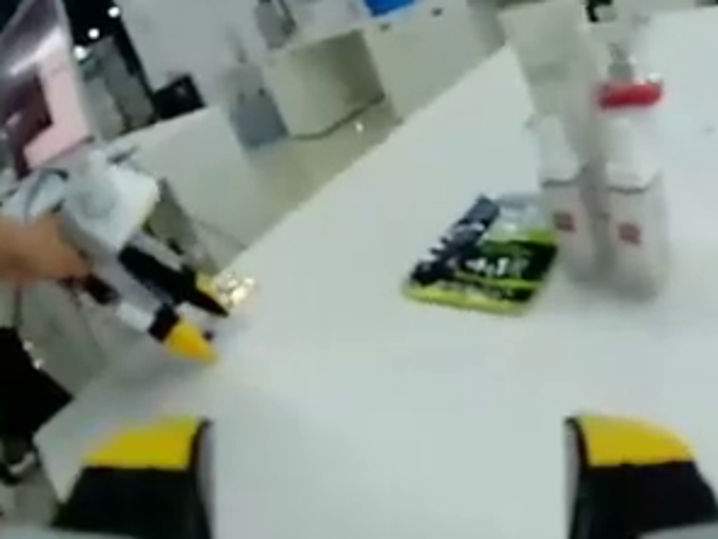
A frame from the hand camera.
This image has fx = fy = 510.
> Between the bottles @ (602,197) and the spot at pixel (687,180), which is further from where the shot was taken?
spot at pixel (687,180)
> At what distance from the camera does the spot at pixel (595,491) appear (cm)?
7.6
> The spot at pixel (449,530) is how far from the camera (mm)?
226
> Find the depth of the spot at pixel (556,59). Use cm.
27.4
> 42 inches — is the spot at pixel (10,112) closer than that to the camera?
Yep.
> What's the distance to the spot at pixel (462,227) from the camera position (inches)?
17.7
